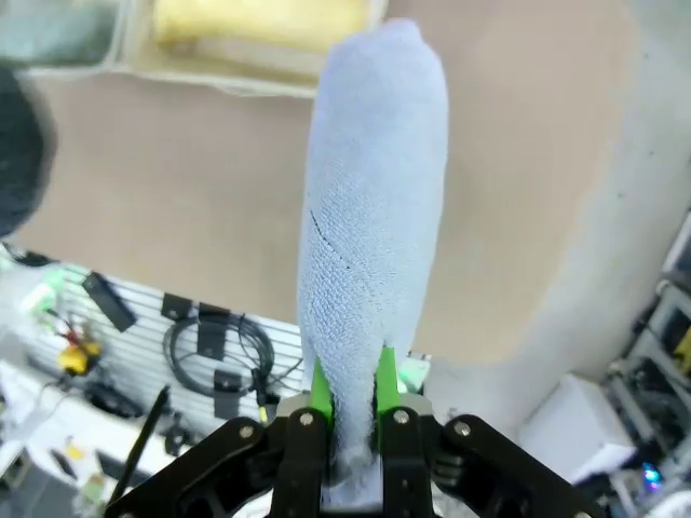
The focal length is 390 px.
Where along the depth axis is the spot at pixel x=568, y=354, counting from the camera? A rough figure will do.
The depth is 169 cm.
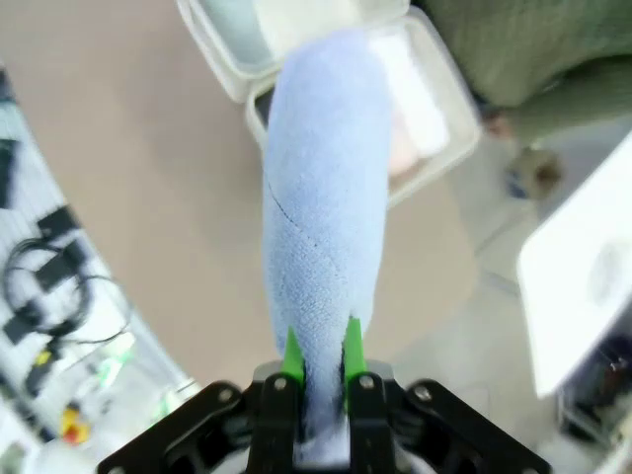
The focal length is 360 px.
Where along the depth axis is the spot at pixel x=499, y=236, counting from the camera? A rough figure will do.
The depth is 187 cm.
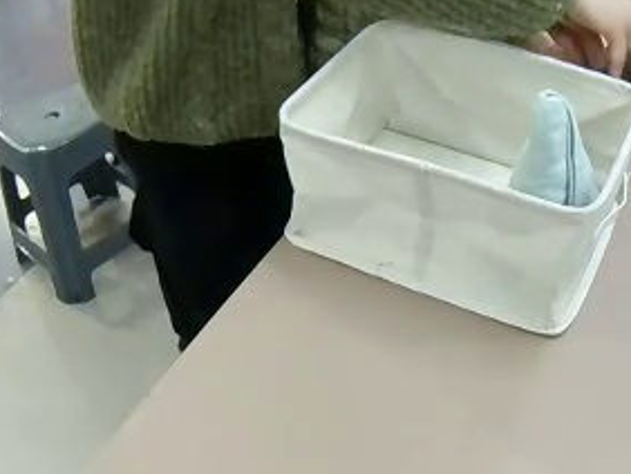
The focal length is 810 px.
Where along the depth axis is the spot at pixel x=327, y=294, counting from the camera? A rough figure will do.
The depth is 72 cm.
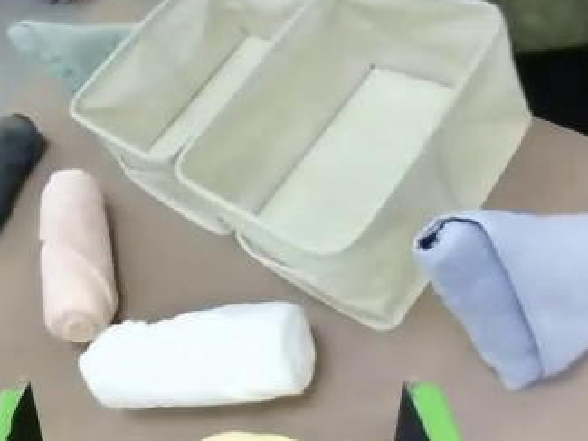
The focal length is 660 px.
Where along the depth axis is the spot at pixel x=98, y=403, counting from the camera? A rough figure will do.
The depth is 67 cm.
